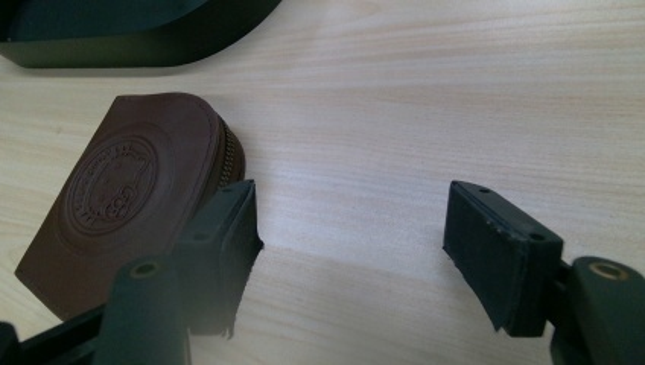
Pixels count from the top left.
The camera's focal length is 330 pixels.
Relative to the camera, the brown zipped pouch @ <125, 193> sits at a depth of 14.4 cm.
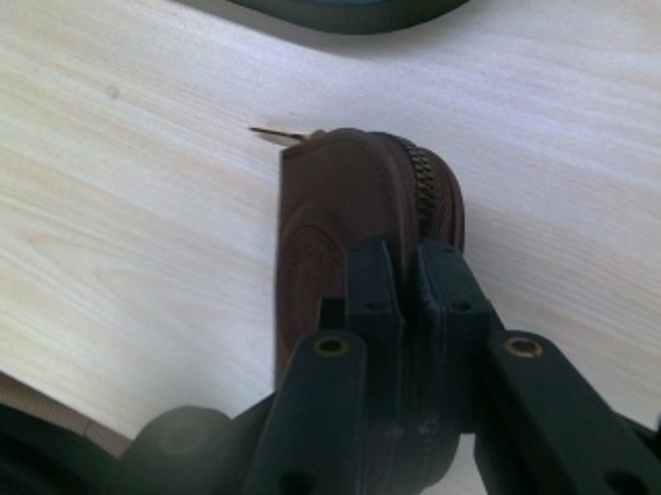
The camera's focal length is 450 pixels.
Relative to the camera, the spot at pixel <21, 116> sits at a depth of 21.3 cm.
